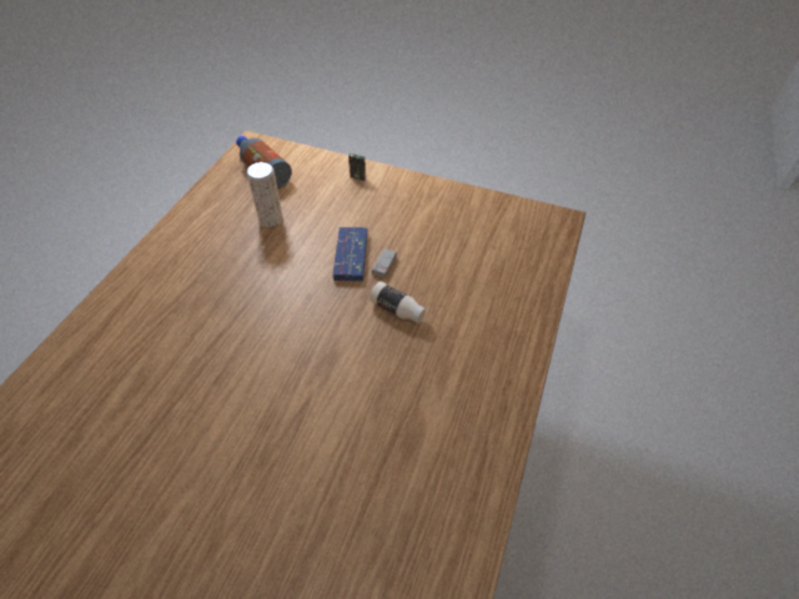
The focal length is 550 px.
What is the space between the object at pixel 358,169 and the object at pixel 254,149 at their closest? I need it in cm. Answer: 12.9 cm
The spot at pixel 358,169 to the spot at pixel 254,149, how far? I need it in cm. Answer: 24.1 cm
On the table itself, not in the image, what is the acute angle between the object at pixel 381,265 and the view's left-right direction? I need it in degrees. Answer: 68 deg
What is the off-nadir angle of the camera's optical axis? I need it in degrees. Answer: 40 deg
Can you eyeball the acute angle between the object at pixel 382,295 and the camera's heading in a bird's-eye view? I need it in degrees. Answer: 56 deg
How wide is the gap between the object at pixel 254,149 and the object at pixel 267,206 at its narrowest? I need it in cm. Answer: 6.4 cm
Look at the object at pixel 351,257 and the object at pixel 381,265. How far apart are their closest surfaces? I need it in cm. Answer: 1.6 cm
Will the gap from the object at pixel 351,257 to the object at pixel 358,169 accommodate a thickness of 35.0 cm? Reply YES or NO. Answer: NO
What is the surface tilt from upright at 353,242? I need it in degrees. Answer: 90 deg
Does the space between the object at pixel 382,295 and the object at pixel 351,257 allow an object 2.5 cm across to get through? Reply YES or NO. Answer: YES
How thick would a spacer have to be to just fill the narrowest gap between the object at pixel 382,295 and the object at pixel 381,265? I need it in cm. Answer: 3.6 cm
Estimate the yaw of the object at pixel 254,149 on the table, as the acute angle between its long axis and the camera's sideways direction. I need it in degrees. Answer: 50 deg
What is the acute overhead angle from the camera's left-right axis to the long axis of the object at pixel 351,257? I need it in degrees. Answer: 88 deg
